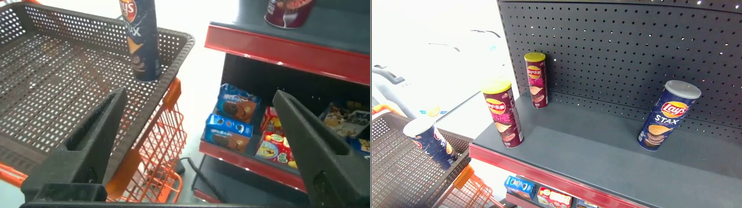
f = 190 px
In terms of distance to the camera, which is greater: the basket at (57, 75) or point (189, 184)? point (189, 184)
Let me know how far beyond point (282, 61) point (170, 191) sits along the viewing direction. 67.5 cm
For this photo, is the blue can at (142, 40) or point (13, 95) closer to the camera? the blue can at (142, 40)
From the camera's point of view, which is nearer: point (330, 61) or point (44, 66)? point (330, 61)
